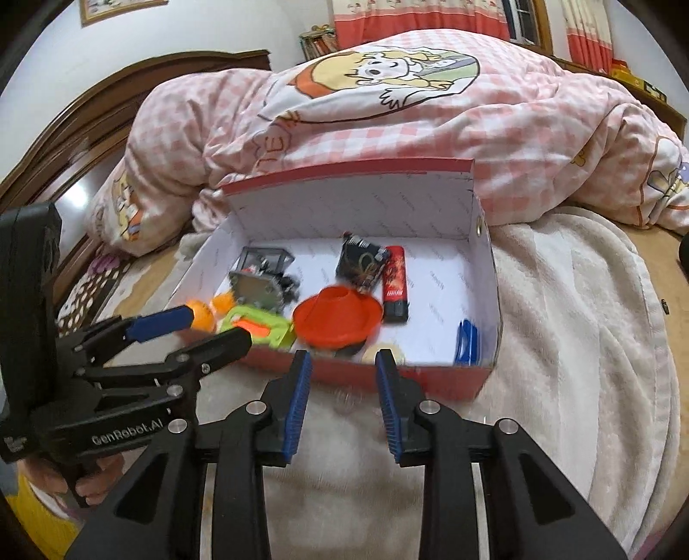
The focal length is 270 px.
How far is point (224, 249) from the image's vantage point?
0.293 metres

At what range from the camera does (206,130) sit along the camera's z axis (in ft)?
1.063

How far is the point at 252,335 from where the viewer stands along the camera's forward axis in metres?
0.208

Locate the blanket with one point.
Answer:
(573,345)

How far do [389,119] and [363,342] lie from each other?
0.761 ft

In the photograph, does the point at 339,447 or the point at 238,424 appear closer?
the point at 238,424

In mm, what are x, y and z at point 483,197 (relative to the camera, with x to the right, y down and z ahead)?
(129, -86, 212)

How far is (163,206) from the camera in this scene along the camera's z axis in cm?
37.4

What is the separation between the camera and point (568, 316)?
0.157 meters

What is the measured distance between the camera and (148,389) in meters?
0.078

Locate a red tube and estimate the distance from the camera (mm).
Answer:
[395,284], 216 mm

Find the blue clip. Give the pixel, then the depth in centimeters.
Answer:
(467, 340), 17.4 centimeters

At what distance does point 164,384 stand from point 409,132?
0.277 meters

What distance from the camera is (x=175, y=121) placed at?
0.295 meters

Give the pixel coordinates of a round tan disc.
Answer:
(370, 355)

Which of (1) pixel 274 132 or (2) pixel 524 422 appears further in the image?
(1) pixel 274 132

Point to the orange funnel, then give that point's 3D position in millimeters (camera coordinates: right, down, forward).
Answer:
(338,317), at (-5, 20, 186)

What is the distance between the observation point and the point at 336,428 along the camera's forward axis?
16.4 centimetres

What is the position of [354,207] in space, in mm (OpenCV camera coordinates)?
(10, -83, 260)

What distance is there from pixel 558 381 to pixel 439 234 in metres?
0.180

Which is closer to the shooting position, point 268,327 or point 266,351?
point 266,351

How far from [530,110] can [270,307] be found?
0.317 metres
